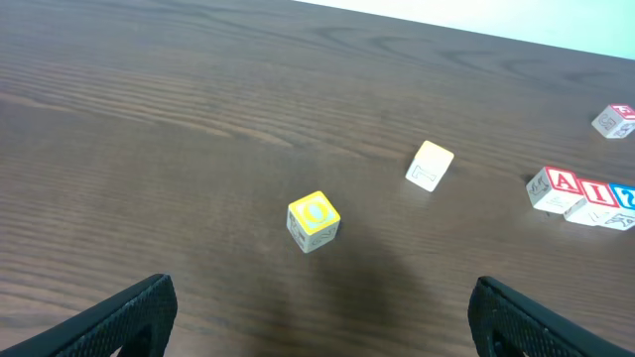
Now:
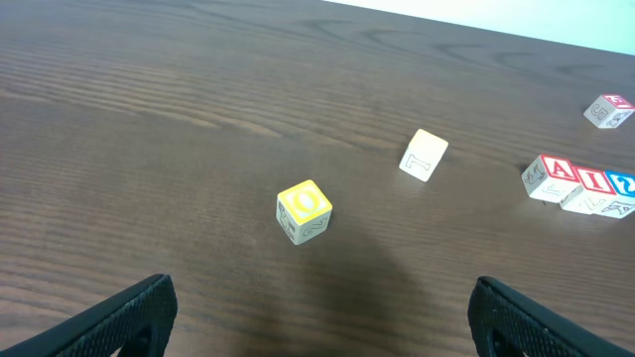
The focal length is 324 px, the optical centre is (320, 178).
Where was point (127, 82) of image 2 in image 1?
[145, 92]
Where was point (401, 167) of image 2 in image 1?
[407, 177]
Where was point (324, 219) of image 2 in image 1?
[333, 229]
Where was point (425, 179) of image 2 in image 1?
[430, 190]
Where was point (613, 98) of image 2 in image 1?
[621, 109]
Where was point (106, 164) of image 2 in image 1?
[127, 172]
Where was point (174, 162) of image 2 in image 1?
[190, 170]
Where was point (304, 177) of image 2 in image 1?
[313, 186]
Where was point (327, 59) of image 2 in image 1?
[337, 67]
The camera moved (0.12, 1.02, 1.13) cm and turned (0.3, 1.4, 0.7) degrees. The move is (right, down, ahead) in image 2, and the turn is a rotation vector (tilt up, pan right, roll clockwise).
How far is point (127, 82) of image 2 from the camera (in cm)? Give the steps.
Same point in image 1: (145, 92)
Lens distortion: small
Without the rotation = (145, 92) rotated by (-0.3, -1.4, -0.7) degrees = (134, 95)
Disparity in y = 95 − 82 = 13 px
Pixels from centre = 95 − 178 = -83 px
Depth = (focal length × move down − pixels from centre × move ahead) / disparity = (324 × 1.02 − (-83) × 1.13) / 13 = (330.48 − (-93.79)) / 13 = 424.27 / 13 = 32.6 cm
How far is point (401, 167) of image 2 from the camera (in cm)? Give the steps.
Same point in image 1: (407, 177)
Lens distortion: small
Without the rotation = (407, 177) rotated by (-0.3, -1.4, -0.7) degrees = (399, 178)
Disparity in y = 178 − 167 = 11 px
Pixels from centre = 178 − 178 = 0 px
Depth = (focal length × move down − pixels from centre × move ahead) / disparity = (324 × 1.02 − 0 × 1.13) / 11 = (330.48 − 0) / 11 = 330.48 / 11 = 30.0 cm
